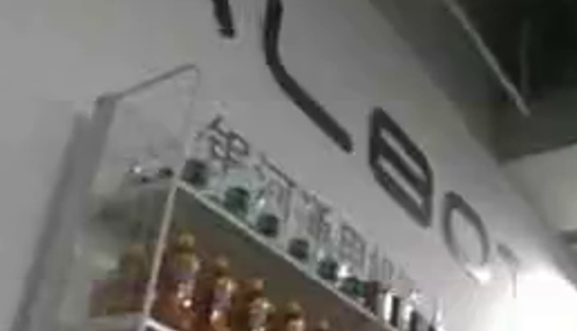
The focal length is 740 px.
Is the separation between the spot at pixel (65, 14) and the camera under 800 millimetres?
Yes
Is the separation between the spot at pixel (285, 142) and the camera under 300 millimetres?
No
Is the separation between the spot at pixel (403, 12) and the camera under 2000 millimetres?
Yes
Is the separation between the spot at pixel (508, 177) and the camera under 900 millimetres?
No
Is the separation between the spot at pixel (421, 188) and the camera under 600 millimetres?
No
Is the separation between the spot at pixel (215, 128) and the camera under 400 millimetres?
No
